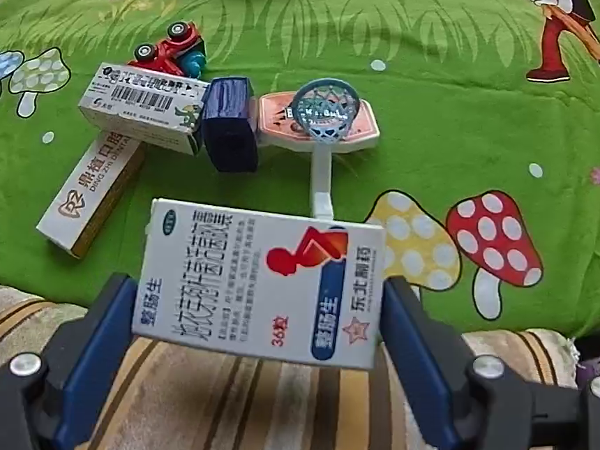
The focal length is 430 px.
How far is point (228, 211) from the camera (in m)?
0.119
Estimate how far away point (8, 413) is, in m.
0.058
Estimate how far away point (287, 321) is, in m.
0.106
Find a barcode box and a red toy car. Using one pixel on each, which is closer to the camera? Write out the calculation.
Barcode box: at (157, 108), depth ~ 22.4 cm
Red toy car: at (181, 54), depth ~ 26.1 cm
Compare the depths: 22.4 < 26.1
Closer to the camera: barcode box
